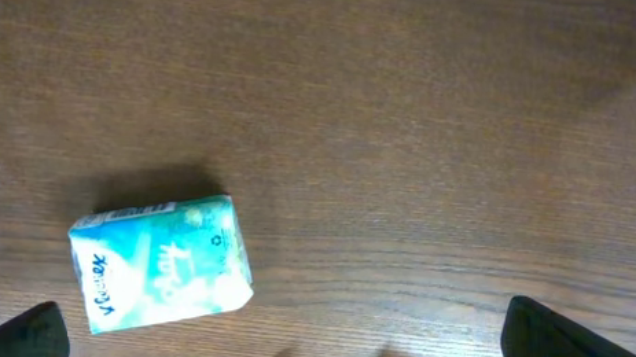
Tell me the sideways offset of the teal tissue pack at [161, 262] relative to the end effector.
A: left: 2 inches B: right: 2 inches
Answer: A
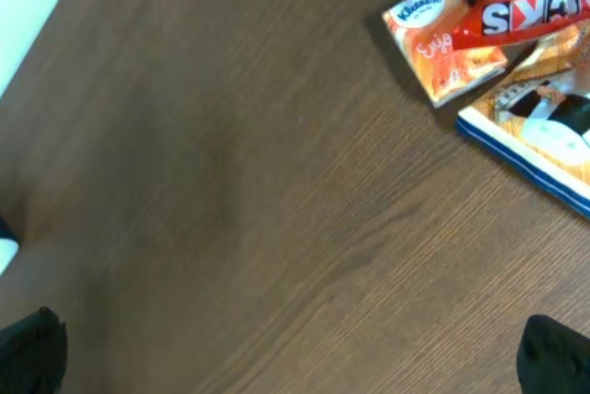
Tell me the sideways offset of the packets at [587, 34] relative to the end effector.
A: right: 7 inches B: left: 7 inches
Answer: A
